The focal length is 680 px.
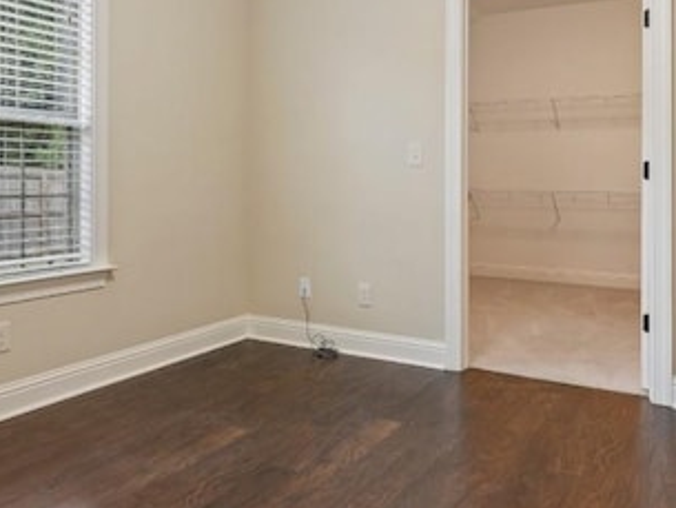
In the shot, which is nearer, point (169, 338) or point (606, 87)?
point (169, 338)

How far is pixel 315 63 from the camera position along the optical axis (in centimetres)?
401

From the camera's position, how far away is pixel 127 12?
338cm

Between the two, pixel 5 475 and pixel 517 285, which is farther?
pixel 517 285

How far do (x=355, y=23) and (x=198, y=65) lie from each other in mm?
958

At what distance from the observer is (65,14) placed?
10.2 ft

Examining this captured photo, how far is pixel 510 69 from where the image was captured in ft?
21.2

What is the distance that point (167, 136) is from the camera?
3714 millimetres

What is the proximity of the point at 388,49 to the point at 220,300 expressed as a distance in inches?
71.5

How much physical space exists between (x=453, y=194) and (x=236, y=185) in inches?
55.4

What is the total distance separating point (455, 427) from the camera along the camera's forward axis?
9.80 feet

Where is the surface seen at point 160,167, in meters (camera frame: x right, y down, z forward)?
(-0.98, -0.49, 3.70)

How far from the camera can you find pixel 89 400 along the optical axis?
3.24 m

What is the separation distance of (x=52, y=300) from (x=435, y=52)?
7.63ft

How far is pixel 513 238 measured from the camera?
22.2 ft

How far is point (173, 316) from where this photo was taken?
3.88m

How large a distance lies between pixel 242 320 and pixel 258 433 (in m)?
1.59

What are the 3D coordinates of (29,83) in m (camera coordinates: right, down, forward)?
(-1.41, -0.78, 2.98)

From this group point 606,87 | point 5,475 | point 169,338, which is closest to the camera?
point 5,475

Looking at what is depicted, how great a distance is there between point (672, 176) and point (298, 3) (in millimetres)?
2308

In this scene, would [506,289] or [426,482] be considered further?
[506,289]

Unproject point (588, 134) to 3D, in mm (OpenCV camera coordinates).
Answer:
(2291, -1116, 6239)

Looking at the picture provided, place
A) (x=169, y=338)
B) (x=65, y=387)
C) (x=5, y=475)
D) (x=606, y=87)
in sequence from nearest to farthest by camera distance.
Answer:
(x=5, y=475)
(x=65, y=387)
(x=169, y=338)
(x=606, y=87)
